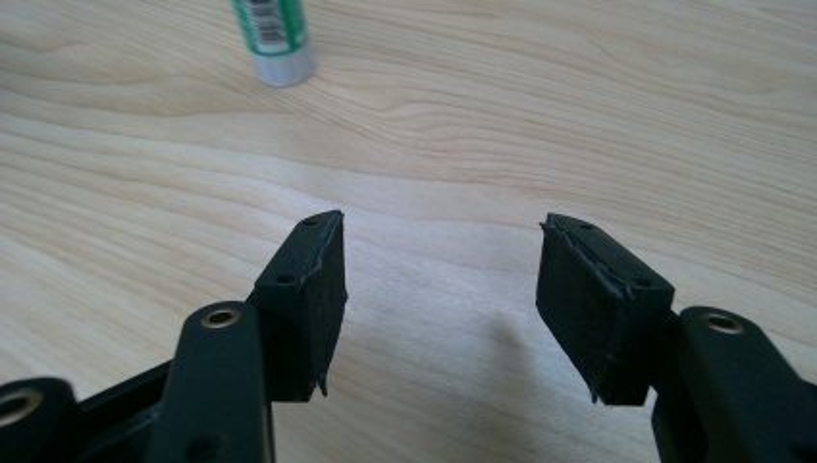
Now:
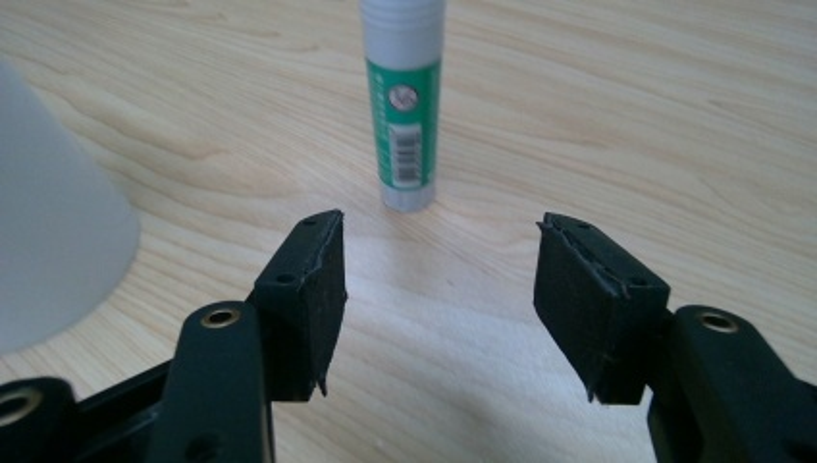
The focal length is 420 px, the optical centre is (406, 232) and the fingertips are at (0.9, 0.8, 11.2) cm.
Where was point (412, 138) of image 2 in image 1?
out of view
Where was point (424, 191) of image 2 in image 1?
[298, 60]
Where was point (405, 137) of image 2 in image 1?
out of view
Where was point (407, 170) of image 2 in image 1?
[268, 27]
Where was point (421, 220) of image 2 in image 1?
[298, 94]
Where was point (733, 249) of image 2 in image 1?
[617, 99]
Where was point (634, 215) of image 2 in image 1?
[521, 75]
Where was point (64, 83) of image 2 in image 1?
out of view
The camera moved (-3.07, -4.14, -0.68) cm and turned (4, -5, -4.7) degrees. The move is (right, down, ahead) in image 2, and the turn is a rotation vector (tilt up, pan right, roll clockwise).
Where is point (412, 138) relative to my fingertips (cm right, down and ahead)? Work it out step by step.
In image 1: out of view, so can't triangulate
Depth by eye: about 15.0 cm
Right of the camera = (x - centre x) * depth / focal length = (412 - 406) * 15.0 / 420 = 0.2 cm
Down from the camera = (y - centre y) * depth / focal length = (138 - 232) * 15.0 / 420 = -3.4 cm
From the fingertips = (right, down, depth) - fingertips = (0.2, -3.4, 15.0) - (0.9, 0.8, 11.2) = (-0.7, -4.2, 3.8) cm
Is that point where the fingertips would close? no
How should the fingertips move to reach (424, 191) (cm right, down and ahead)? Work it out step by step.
In image 1: (298, 60)
Lens distortion: small
Without the rotation = (298, 60) rotated by (-4, 5, 4.7) degrees = (351, 89)
Parallax in y = 89 - 191 = -102 px
Pixels from centre = 89 - 232 = -143 px
Depth = (focal length * move down - pixels from centre * move ahead) / parallax = (420 * (-4.14) - (-143) * (-0.68)) / (-102) = (-1738.8 - 97.24) / (-102) = -1836.04 / (-102) = 18.0 cm
Right of the camera = (x - centre x) * depth / focal length = (424 - 406) * 18.0 / 420 = 0.8 cm
Down from the camera = (y - centre y) * depth / focal length = (191 - 232) * 18.0 / 420 = -1.8 cm
From the fingertips = (right, down, depth) - fingertips = (0.8, -1.8, 18.0) - (0.9, 0.8, 11.2) = (-0.1, -2.6, 6.8) cm
Is that point where the fingertips would close? no
